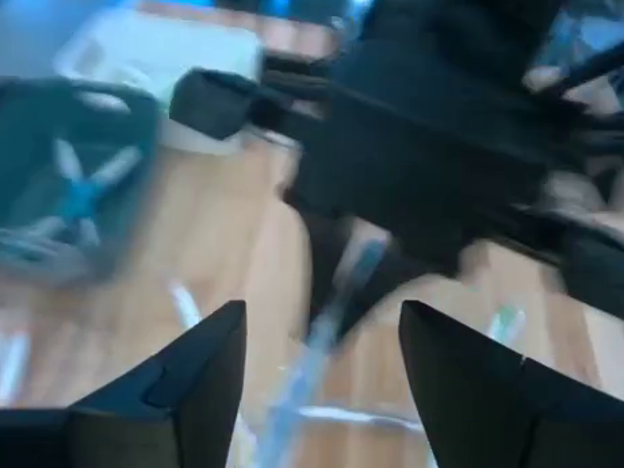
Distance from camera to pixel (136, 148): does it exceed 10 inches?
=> yes
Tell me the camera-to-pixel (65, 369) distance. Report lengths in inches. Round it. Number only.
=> 13
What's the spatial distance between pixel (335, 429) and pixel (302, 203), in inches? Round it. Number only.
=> 10
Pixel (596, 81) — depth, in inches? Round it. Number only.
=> 27
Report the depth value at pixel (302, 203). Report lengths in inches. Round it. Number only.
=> 7
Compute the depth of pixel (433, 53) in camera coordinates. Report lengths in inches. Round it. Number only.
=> 5
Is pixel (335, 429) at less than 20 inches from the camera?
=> yes
